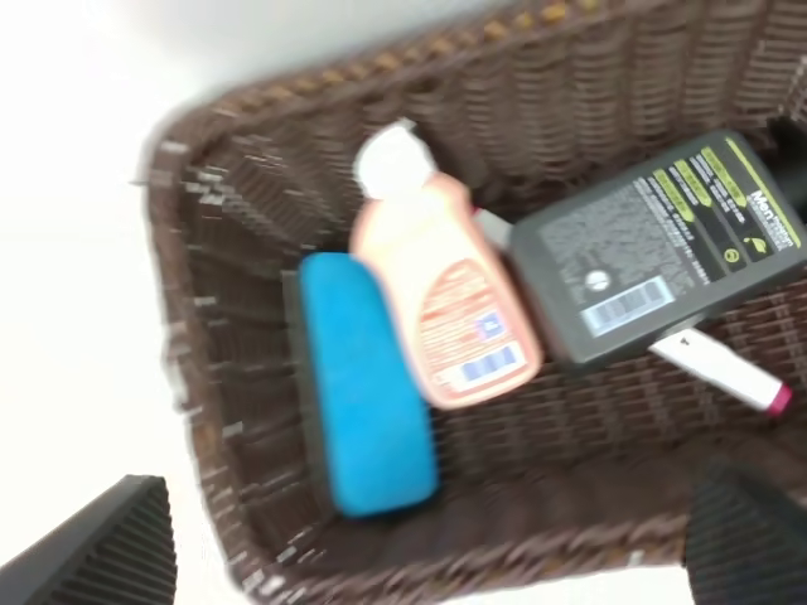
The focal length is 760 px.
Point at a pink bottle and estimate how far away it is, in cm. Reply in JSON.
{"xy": [469, 345], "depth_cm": 29.3}
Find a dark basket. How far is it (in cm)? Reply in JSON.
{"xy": [536, 97], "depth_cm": 30.3}
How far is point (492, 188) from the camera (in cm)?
35.2
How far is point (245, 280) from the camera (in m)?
0.322
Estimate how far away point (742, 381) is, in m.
0.320
